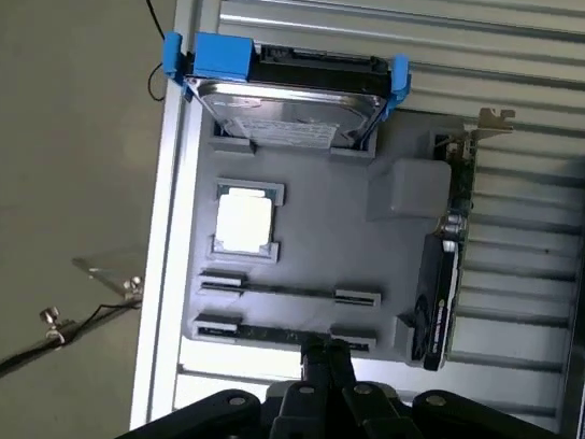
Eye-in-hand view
Measure the grey parts tray at pixel (401,244) to the square silver processor at pixel (242,222), straight line. Answer in centimetres. -> 13 cm
distance the spot at (166,223) and the blue bracket at pixel (224,57)
Answer in centimetres. -> 19 cm
The square silver processor at pixel (242,222) or the blue bracket at pixel (224,57), farther from camera? -> The square silver processor
What's the depth of the grey parts tray at pixel (401,244) in this frame, in centimetres? -> 35 cm
So how far away from us is the ram at pixel (271,334) in this picture, in centimetres? -> 34 cm
Compare the depth of the spot at (43,173) and the spot at (166,223); which is closer to the camera? -> The spot at (166,223)
distance camera the spot at (145,176)
Answer in centimetres. -> 122 cm
Could you check which is nearer to the camera, the spot at (325,324) or the spot at (88,183)? -> The spot at (325,324)
